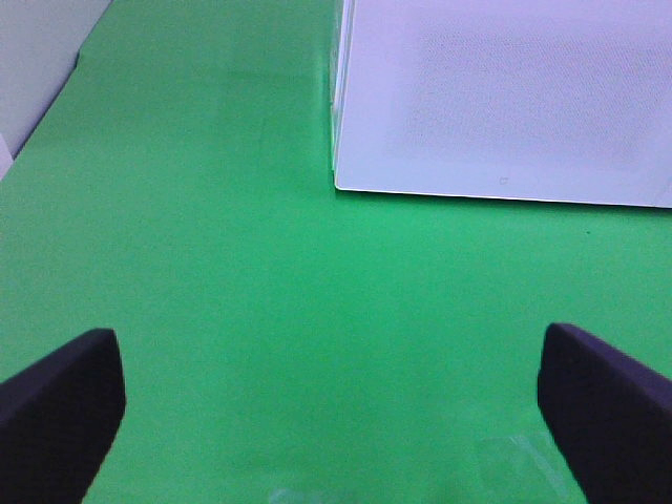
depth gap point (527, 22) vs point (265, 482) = 0.09 m
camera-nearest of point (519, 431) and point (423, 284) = Point (519, 431)
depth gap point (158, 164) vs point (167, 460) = 0.22 m
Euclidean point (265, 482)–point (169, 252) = 0.23 m
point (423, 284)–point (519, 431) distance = 0.15 m
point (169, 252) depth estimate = 0.49 m
